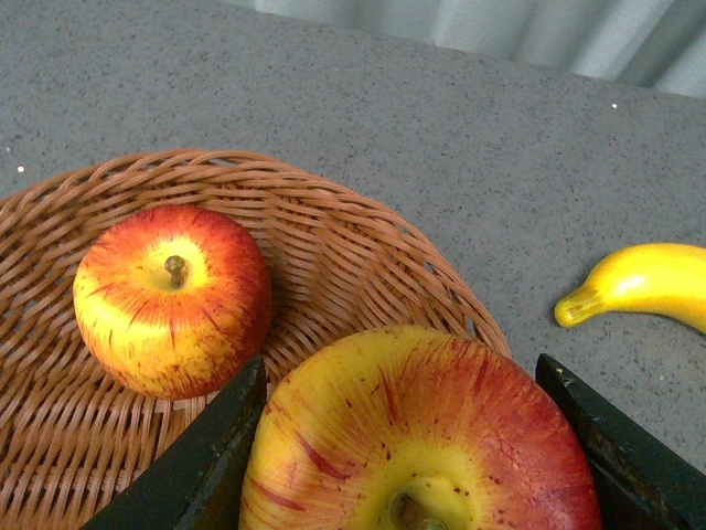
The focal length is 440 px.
- depth of the surface at (676, 278): 23 cm
- the surface at (70, 129) / the surface at (676, 278) distance: 37 cm
- front-most of the surface at (681, 242), the surface at (377, 371): the surface at (377, 371)
- the surface at (156, 269)–the surface at (377, 371) distance: 11 cm
